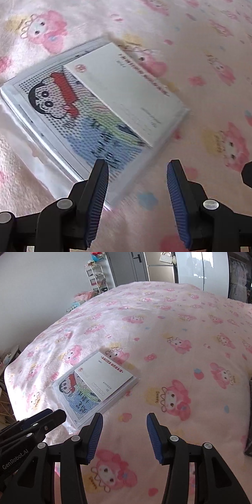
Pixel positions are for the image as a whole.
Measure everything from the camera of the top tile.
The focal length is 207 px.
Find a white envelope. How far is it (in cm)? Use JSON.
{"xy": [127, 88], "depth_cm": 25.0}
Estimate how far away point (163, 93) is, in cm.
26.9
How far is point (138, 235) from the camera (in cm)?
16.6
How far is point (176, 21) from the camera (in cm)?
42.8
